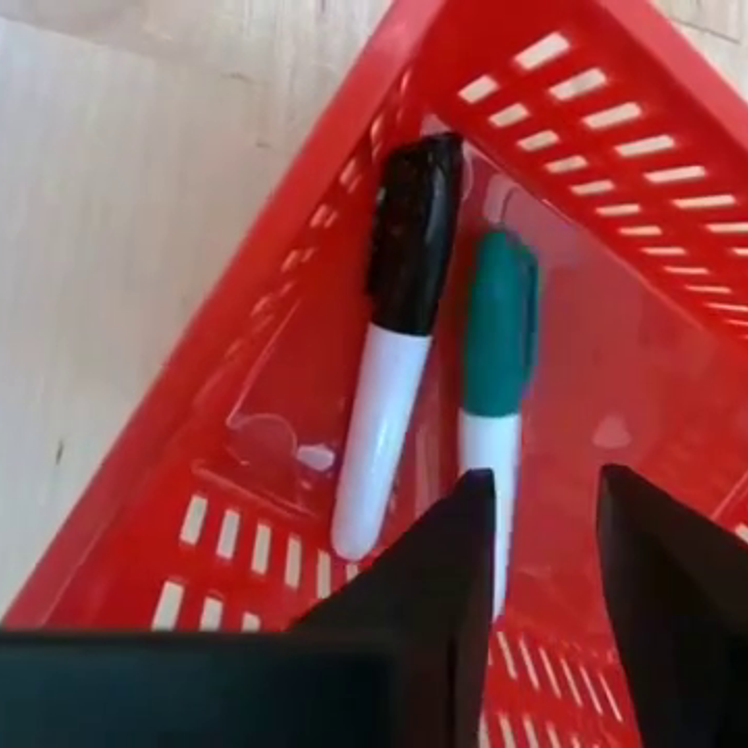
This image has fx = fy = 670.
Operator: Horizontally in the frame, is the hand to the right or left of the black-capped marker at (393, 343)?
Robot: right
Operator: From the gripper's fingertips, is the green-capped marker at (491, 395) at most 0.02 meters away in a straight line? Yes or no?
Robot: No
